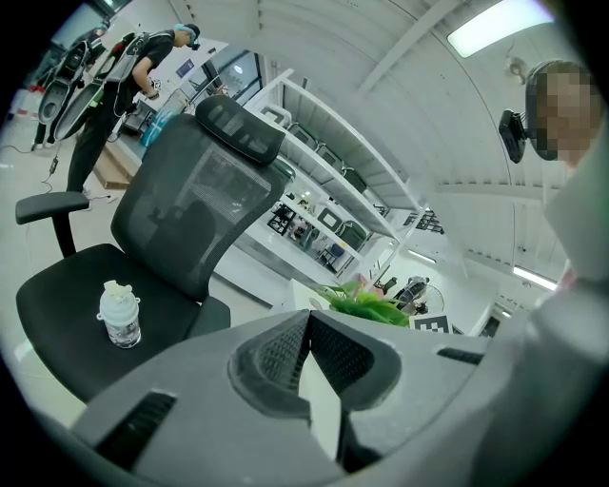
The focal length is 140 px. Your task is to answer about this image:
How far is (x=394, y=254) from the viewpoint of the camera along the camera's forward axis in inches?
53.17

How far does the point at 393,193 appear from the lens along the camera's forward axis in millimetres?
1463

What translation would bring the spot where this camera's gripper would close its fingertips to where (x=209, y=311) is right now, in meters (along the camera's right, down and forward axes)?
(-0.232, 0.111, 0.165)

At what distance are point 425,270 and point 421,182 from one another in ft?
11.218

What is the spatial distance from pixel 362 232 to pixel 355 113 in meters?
1.783

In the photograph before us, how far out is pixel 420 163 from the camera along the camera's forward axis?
5.614 ft

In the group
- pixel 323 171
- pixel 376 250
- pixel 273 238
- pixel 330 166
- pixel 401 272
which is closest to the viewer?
pixel 330 166

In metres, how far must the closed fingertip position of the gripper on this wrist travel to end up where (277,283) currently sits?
1.661

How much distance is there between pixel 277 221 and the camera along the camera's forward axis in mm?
3793

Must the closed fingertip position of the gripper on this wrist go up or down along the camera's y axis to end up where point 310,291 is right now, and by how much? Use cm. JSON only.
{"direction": "down", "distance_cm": 13.6}

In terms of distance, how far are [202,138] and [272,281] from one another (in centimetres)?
153.0

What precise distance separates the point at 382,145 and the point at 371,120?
41.1 centimetres

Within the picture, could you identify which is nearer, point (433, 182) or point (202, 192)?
point (202, 192)

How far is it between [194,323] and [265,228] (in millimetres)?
1344

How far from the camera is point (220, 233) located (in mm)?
423

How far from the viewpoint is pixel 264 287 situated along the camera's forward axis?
1428 mm

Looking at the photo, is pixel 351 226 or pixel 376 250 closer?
pixel 351 226

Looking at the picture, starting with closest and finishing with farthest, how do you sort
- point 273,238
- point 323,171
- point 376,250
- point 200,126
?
1. point 200,126
2. point 323,171
3. point 273,238
4. point 376,250

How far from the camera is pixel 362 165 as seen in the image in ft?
4.704

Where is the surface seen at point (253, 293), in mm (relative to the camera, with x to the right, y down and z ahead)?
(-497, 493, 1250)

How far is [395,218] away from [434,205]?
110.9 cm

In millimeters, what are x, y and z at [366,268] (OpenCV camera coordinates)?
(807, 378, 1835)

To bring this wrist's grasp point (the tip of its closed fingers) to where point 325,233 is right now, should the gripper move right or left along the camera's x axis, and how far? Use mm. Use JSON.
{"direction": "right", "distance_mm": 152}

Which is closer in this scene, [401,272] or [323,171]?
[323,171]

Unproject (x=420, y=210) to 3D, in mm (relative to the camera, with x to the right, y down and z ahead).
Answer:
(1232, -328, 1312)

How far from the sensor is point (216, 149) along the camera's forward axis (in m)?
0.390

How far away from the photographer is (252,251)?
1.769 m
